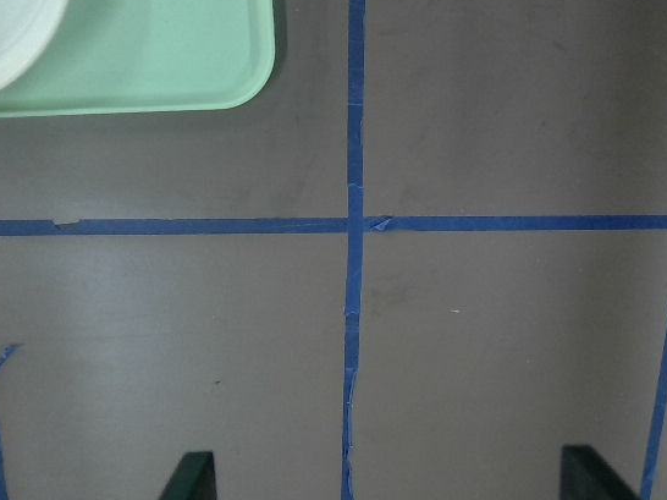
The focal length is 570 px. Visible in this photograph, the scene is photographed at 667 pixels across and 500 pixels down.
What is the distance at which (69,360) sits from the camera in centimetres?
37.8

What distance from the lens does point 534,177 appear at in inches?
14.90

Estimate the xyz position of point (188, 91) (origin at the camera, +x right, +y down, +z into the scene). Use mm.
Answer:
(-87, -95, 343)

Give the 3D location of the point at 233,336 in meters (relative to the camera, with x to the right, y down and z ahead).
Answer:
(-0.067, 0.059, 0.385)

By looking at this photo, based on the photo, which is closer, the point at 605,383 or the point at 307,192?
the point at 307,192

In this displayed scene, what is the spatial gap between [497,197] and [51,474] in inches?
14.30

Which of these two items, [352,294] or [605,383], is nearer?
[352,294]

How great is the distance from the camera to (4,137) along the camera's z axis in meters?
0.342

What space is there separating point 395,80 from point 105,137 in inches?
7.13

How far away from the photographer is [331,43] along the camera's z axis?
34.7cm

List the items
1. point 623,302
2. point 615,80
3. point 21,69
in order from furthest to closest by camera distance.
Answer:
point 623,302, point 615,80, point 21,69

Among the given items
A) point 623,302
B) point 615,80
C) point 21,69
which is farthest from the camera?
point 623,302

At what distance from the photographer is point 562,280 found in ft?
1.305

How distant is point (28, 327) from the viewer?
0.370 m

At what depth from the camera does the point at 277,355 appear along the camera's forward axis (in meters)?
0.391

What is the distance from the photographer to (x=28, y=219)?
0.355m

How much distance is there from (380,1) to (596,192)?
0.629 feet

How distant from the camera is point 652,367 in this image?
16.59 inches

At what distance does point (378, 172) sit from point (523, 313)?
0.146 metres

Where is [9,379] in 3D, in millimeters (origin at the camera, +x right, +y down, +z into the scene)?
(-216, 86, 378)

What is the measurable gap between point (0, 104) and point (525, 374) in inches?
15.26

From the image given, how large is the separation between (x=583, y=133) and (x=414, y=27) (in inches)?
5.21

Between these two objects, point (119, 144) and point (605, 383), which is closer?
point (119, 144)
